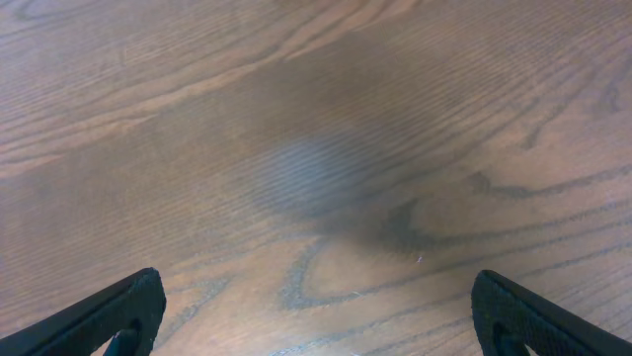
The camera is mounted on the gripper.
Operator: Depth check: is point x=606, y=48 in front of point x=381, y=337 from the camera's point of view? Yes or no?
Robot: No
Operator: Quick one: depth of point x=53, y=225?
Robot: Its depth is about 11.6 inches.
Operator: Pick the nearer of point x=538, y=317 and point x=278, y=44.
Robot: That would be point x=538, y=317.
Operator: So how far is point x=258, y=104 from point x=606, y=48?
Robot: Roughly 12.4 inches in a straight line.
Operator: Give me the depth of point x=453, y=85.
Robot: Somewhere near 11.3 inches.
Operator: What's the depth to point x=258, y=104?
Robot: Around 12.2 inches.
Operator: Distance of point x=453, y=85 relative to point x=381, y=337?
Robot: Roughly 8.6 inches in a straight line.
